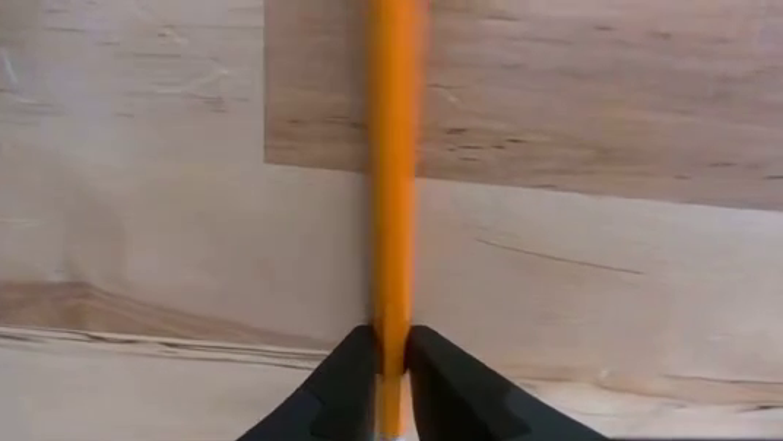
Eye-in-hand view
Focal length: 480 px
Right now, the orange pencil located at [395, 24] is 6.6 centimeters from the gripper tips.
